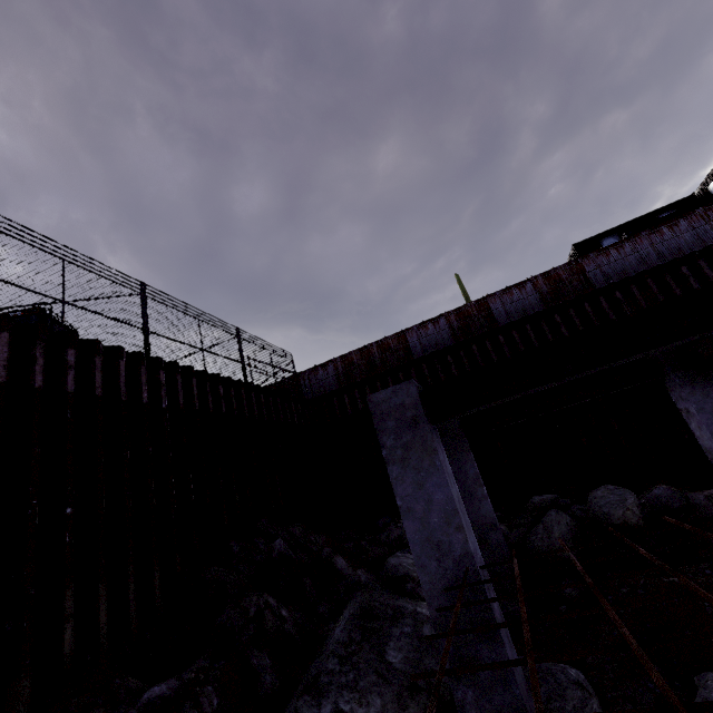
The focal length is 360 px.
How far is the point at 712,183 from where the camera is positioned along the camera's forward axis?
57.1 ft

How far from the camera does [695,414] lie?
714 centimetres

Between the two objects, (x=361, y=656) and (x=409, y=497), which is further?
(x=361, y=656)

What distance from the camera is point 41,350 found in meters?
6.21

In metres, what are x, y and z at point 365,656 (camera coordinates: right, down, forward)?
(0.15, 4.83, 5.73)

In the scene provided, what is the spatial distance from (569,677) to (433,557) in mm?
3387

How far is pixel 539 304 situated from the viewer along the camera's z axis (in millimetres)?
15398

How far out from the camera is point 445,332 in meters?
16.6

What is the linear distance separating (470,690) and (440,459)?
2037mm

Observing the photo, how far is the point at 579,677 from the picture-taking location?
16.1 ft

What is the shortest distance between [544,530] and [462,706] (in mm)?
5893

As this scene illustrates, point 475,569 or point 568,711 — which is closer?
point 475,569

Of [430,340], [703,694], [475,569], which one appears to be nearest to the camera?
[475,569]

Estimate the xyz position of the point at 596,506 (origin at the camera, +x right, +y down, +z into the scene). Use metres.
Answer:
(5.44, 3.40, 8.08)

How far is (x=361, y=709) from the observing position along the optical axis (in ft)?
16.2

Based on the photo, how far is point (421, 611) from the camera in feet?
22.7

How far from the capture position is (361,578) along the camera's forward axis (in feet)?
26.2

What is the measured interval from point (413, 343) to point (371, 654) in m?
12.7

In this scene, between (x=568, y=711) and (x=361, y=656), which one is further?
(x=361, y=656)

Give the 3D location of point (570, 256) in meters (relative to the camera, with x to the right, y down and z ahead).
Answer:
(12.78, -5.94, 21.25)

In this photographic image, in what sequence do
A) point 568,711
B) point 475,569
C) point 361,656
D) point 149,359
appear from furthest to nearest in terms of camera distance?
point 149,359 > point 361,656 > point 568,711 > point 475,569

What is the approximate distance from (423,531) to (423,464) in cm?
68

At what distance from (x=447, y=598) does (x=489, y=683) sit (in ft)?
2.34
